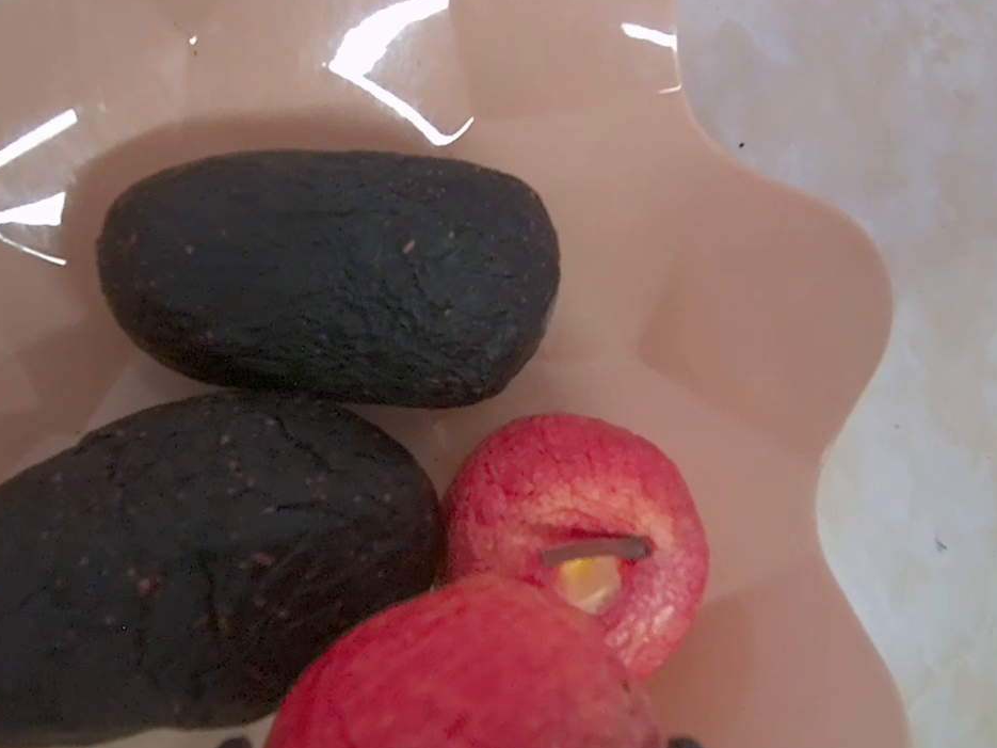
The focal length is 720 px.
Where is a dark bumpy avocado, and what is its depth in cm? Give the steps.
Location: (335, 275)
Opposite edges: (98, 254), (554, 293)
Apparent size = √((554 − 98)² + (293 − 254)²) = 458 px
Real size ≈ 8.7 cm
Depth = focal length × real size / apparent size = 720 × 8.7 / 458 = 13.7 cm
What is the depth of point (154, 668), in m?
0.11
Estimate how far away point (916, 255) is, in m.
0.26
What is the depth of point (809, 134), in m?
0.26
